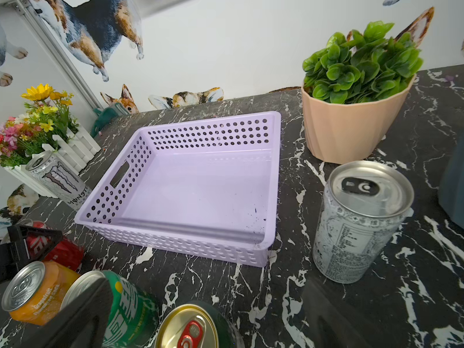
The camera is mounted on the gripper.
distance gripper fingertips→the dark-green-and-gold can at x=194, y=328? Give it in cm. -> 9.4 cm
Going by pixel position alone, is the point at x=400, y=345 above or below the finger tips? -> below
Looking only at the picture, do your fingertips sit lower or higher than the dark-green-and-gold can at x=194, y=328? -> higher
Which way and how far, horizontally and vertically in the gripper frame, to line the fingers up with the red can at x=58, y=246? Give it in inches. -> 10.5 in to the left, 6.7 in down
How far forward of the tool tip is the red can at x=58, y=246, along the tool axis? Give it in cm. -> 19.2 cm
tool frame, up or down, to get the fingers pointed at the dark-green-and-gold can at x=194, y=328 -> down
